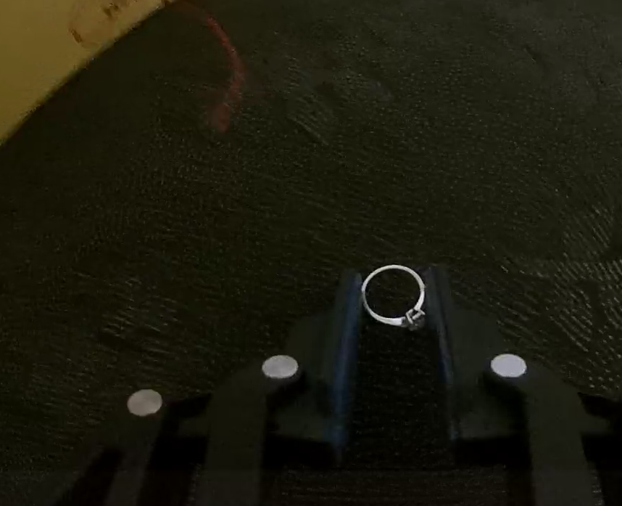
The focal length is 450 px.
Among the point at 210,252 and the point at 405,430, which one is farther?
the point at 210,252

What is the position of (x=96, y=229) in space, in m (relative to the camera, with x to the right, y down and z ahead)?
(-0.095, -0.006, 0.182)

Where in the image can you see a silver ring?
(392, 296)

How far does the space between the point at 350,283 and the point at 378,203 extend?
0.198 ft

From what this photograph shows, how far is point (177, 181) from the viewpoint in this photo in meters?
0.186

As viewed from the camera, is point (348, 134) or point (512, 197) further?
point (348, 134)

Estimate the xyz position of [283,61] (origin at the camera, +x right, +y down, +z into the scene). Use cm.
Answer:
(-1.6, -9.5, 21.1)

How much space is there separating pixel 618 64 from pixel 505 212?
123 mm

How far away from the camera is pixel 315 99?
0.195 metres

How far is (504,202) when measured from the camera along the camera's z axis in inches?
6.18

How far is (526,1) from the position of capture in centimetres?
21.0

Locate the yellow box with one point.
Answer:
(29, 3)

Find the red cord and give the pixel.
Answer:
(238, 75)

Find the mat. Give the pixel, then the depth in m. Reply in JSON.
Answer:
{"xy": [537, 133], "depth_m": 0.168}

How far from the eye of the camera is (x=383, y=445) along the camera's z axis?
0.128 meters

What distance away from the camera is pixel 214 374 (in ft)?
0.482

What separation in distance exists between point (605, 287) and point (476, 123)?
8.8 cm

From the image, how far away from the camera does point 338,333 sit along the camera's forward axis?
9.5 centimetres

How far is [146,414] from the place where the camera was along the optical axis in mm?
74

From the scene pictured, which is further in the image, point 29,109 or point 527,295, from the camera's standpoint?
point 29,109

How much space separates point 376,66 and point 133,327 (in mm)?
159
